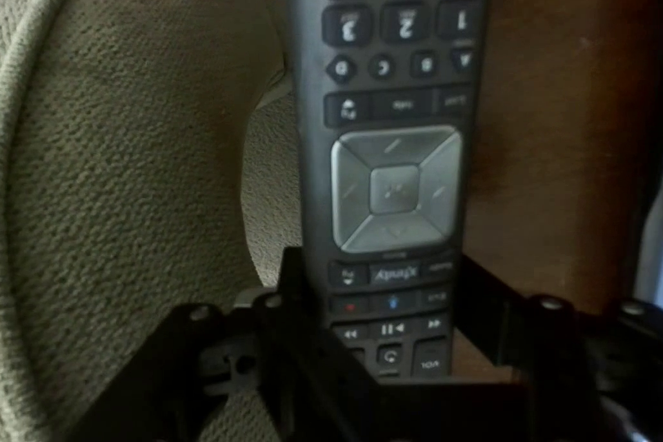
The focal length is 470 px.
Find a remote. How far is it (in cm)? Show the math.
Pixel: (395, 193)
Opposite edges: (300, 180), (465, 180)
Size in pixels = 465 - 300 = 165 px
Physical size ≈ 4.5 cm
Distance = focal length × physical size / size in pixels = 470 × 4.5 / 165 = 12.8 cm
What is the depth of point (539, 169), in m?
0.176
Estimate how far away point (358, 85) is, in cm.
11.8
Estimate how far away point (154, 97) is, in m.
0.198
